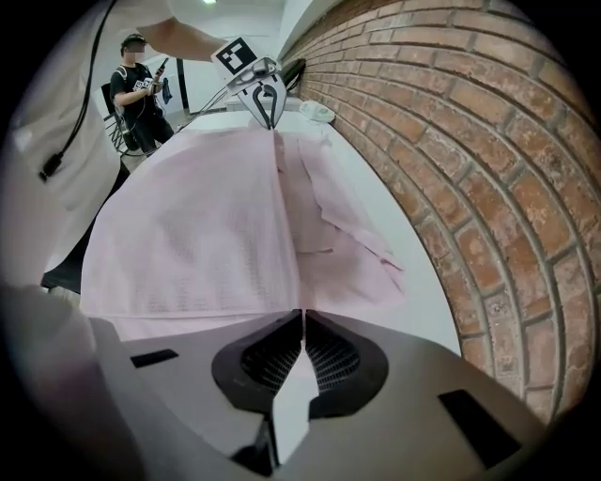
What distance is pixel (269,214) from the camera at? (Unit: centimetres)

16.3 centimetres from the camera.

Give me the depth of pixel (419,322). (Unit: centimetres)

Maybe 14.9 centimetres.

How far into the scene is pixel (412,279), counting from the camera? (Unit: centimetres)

Roughly 18.1 centimetres.

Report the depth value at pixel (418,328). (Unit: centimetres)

14.4 centimetres from the camera.

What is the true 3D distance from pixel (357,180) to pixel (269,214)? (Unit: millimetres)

It comes to 222 millimetres.

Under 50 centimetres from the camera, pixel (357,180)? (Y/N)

Y

